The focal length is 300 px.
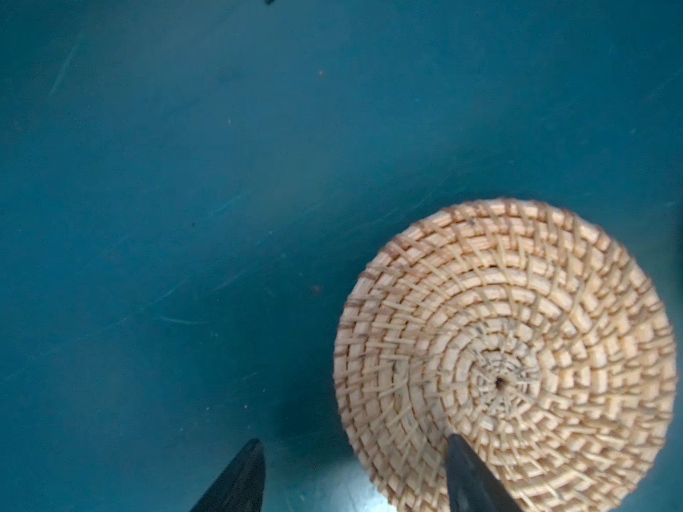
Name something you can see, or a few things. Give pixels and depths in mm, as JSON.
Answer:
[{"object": "orange-tan rattan coaster", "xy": [506, 355], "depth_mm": 90}]

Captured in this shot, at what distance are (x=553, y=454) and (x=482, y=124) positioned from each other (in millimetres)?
102

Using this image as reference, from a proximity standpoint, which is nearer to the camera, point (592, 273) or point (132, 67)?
point (592, 273)

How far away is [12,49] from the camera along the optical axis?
11.8 centimetres

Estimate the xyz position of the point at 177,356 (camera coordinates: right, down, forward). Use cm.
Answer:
(-5.9, 3.4, 10.7)

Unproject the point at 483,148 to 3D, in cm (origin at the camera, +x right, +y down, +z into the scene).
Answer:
(4.7, -3.2, 9.7)

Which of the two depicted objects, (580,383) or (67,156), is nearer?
(580,383)

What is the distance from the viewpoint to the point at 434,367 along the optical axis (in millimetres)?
92

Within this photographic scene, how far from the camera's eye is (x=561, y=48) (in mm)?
95

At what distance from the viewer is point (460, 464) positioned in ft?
0.242

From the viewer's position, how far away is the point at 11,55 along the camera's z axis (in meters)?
0.118

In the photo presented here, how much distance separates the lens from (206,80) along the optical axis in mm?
109

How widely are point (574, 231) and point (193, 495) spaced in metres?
0.155

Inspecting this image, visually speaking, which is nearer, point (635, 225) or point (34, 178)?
point (635, 225)

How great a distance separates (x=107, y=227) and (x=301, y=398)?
9.1cm

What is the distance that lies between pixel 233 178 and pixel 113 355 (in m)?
0.075

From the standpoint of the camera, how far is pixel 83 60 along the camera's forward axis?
0.375 ft

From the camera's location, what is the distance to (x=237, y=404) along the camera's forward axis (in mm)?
104
